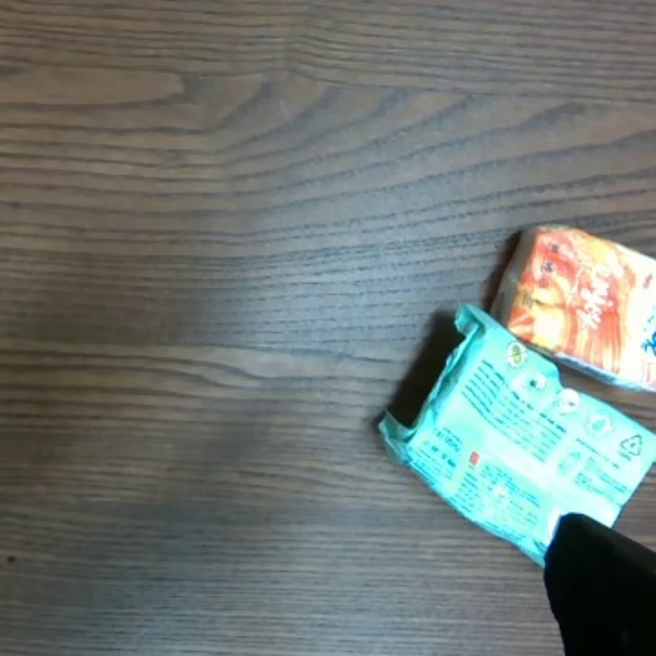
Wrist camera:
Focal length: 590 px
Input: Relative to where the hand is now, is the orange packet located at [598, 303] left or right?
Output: right
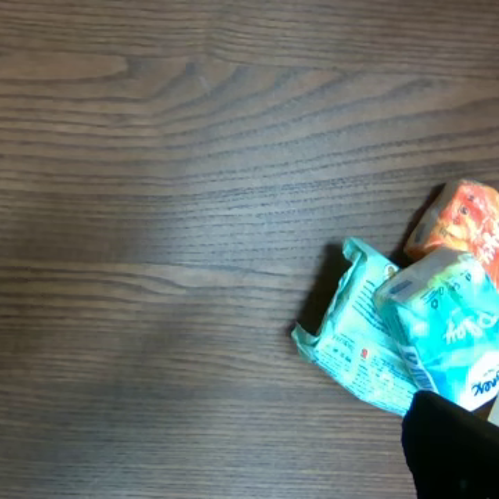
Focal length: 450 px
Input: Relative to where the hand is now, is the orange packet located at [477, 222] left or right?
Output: right
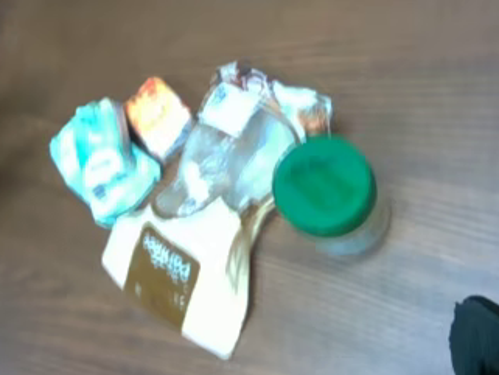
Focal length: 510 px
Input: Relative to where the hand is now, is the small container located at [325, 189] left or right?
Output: right
